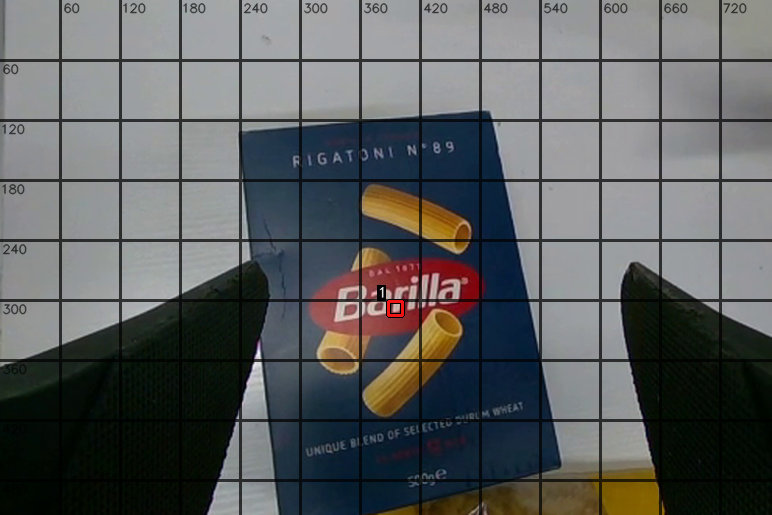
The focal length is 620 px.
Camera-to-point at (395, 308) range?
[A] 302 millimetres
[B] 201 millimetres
A
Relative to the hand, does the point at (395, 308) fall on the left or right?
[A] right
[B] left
B
